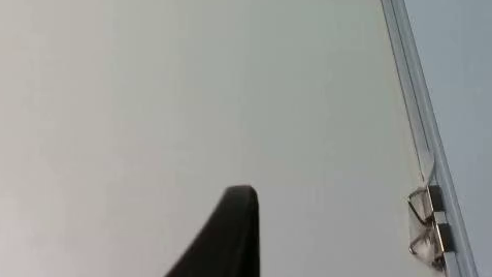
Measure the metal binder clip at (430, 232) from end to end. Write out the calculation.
True size ~ 5.3 cm
Endpoints: (428, 185), (432, 267)
Apparent size = sqrt((432 - 428)**2 + (267 - 185)**2) = 82 px
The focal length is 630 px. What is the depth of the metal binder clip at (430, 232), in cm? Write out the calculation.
Depth = focal length * true size / apparent size = 630 * 5.3 / 82 = 40.7 cm
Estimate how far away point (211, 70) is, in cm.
50.6
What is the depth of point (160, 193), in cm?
43.6
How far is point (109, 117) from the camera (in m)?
0.48
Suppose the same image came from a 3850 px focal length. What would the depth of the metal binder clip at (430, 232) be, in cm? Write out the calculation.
Depth = focal length * true size / apparent size = 3850 * 5.3 / 82 = 248.8 cm
